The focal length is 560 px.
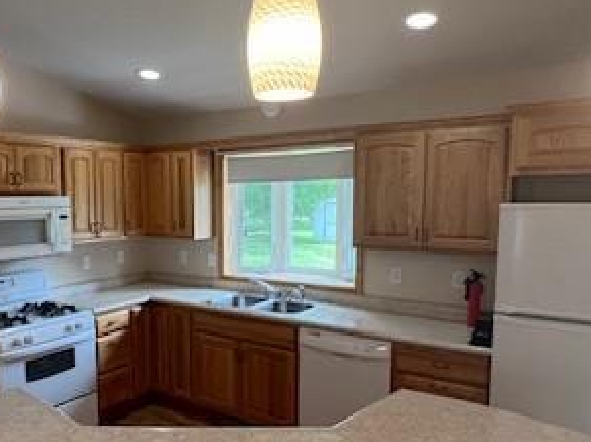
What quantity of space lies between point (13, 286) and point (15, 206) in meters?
0.69

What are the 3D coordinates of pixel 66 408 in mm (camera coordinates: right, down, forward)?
(-1498, 1224, 3390)

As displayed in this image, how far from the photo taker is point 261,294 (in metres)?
4.34

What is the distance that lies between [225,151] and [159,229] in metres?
0.82

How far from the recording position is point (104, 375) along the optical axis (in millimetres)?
3750

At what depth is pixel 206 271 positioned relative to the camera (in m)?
4.63

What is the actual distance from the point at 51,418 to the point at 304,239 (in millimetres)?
2854

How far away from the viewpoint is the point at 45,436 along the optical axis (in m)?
1.51

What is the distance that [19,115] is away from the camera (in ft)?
12.5

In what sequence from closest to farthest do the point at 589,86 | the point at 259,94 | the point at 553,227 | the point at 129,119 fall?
1. the point at 259,94
2. the point at 553,227
3. the point at 589,86
4. the point at 129,119

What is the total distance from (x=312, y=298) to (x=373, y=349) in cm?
97

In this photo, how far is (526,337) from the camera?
2.77 m

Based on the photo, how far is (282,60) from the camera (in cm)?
115

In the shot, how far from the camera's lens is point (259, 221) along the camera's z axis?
178 inches

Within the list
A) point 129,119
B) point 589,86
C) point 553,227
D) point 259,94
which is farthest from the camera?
point 129,119

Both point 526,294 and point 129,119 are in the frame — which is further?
point 129,119

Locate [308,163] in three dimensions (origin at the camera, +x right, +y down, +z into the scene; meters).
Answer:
(0.06, -0.40, 4.18)

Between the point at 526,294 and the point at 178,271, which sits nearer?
the point at 526,294

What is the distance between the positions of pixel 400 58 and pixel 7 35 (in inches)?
93.3

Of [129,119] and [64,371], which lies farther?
[129,119]

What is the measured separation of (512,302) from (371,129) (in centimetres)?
134

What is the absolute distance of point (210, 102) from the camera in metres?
4.31

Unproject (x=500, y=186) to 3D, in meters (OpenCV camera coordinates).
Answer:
(1.04, -0.17, 3.18)
